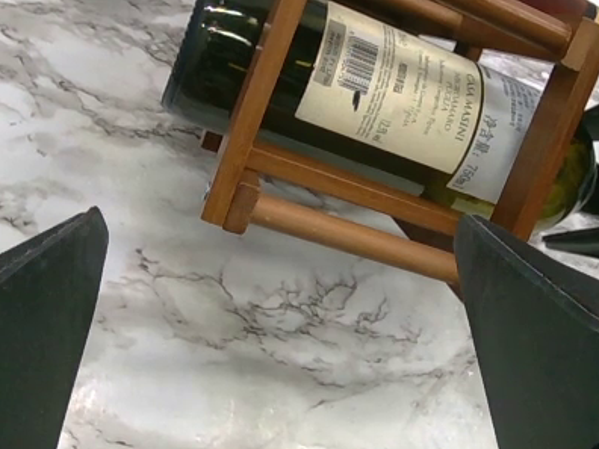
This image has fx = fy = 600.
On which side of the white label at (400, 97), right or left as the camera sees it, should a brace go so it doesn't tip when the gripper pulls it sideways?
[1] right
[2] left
2
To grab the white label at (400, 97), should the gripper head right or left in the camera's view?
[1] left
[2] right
2
